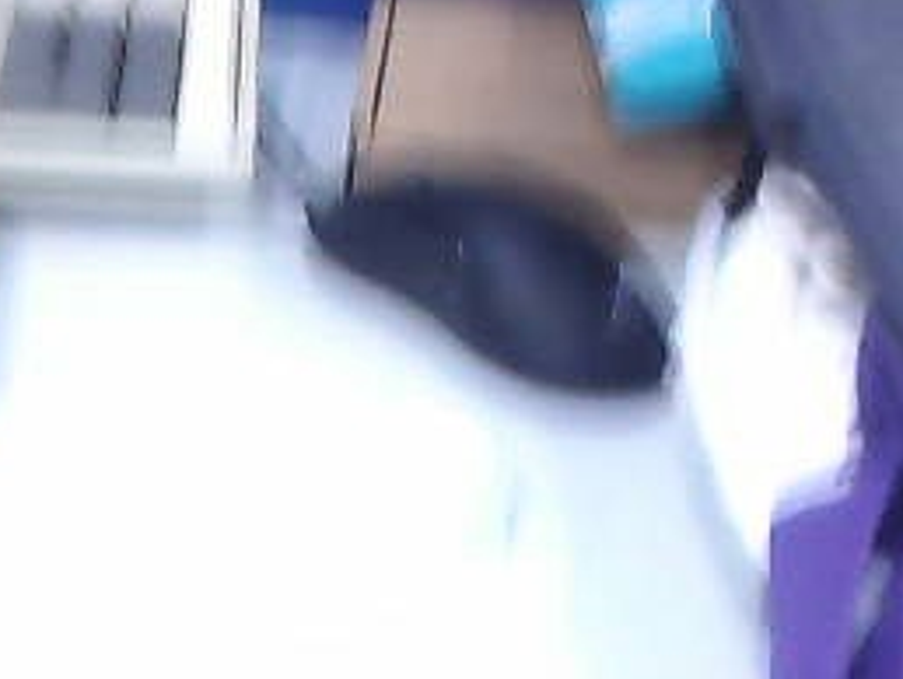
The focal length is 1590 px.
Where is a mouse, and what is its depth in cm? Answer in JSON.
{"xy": [502, 274], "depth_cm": 43.9}
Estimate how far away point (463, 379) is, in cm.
44.0
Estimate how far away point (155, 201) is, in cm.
50.9
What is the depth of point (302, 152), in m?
0.56
